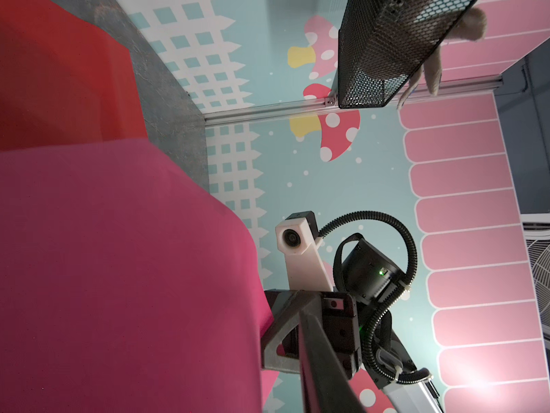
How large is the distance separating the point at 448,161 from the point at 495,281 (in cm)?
36.1

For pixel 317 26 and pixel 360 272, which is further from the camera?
pixel 317 26

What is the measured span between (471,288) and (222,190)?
81.3cm

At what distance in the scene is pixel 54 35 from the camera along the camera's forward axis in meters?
0.22

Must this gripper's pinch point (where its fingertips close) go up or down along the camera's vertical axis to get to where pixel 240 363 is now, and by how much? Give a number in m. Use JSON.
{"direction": "down", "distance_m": 0.033}

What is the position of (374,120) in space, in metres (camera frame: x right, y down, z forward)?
(0.325, -0.264, 0.755)

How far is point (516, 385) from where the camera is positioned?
2.233 ft

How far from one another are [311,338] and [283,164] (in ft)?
2.29

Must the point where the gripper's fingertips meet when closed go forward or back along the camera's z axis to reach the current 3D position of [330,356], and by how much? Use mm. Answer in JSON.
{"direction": "back", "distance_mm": 25}

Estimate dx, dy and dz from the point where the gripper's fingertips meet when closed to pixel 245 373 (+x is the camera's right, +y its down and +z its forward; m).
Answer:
(-0.015, 0.039, 0.034)

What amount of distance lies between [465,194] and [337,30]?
24.00 inches

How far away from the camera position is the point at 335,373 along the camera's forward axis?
0.215 ft

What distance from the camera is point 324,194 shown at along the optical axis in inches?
29.22

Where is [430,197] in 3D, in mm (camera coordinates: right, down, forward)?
(485, -27, 729)

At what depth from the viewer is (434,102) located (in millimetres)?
751

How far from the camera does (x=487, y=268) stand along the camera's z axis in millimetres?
706

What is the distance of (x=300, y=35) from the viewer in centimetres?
47.8

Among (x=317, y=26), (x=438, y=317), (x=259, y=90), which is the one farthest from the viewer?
(x=438, y=317)

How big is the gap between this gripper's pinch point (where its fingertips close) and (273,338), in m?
0.11

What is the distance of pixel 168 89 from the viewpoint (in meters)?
0.46

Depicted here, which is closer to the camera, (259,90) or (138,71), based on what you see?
(138,71)

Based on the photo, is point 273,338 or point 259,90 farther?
point 259,90

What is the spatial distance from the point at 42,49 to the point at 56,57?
0.01 meters

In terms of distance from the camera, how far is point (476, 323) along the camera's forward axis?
2.284 ft

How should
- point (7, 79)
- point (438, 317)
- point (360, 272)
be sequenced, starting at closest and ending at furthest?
point (7, 79) < point (360, 272) < point (438, 317)

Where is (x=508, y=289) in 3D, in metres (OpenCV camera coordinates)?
(0.692, 0.231, 0.699)

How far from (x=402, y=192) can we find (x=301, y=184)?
31.7cm
